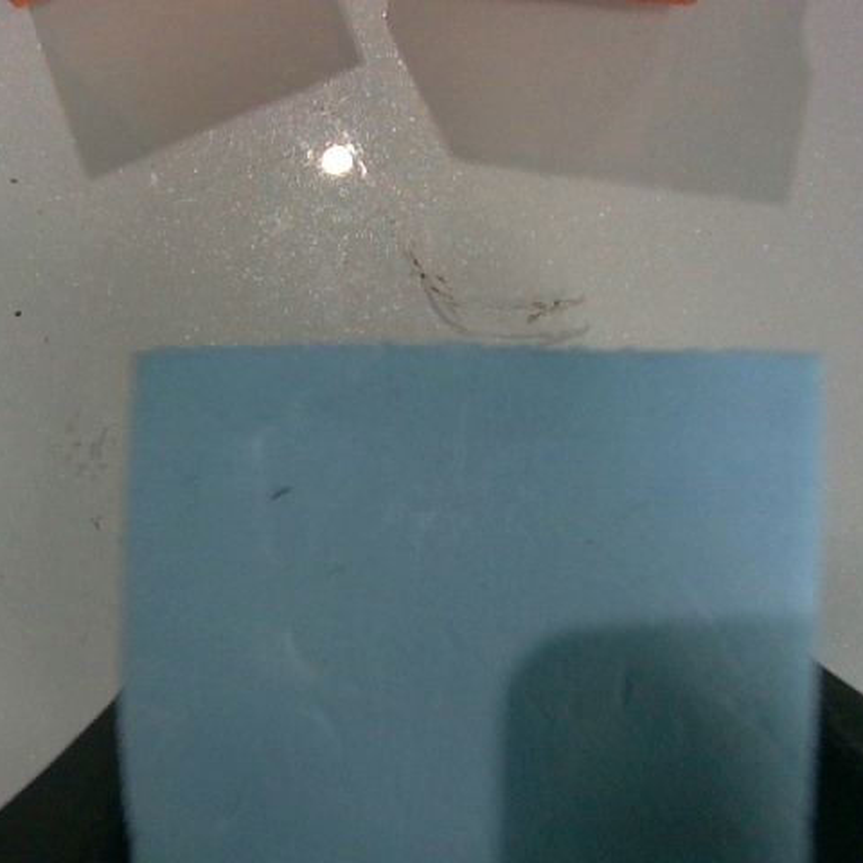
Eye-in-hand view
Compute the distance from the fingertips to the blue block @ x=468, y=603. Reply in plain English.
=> Close to 3.7 cm.
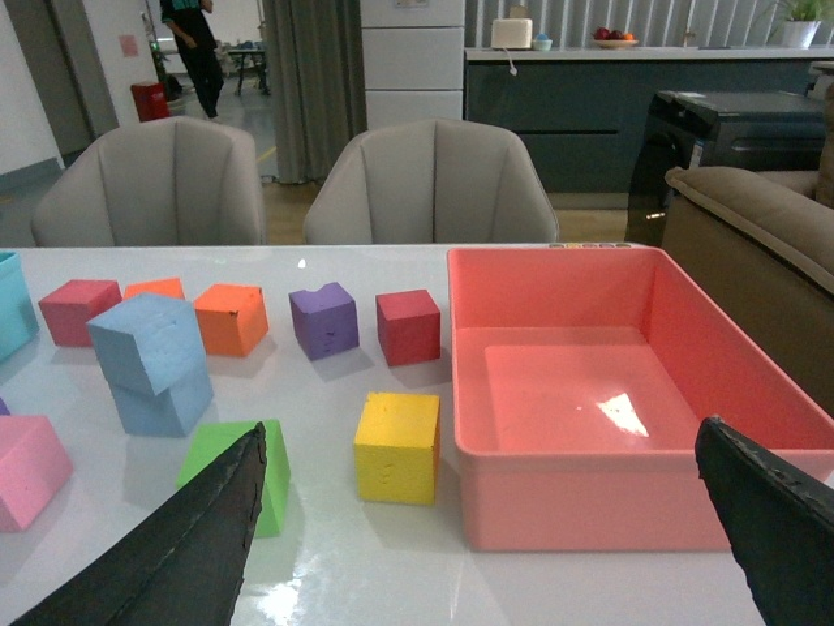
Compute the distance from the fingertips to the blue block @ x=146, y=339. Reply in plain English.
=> Close to 39.2 cm.
